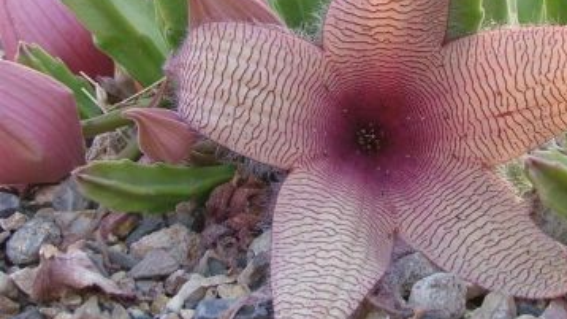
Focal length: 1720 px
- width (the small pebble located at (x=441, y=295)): 1.1 in
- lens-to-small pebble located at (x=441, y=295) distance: 35.0 in
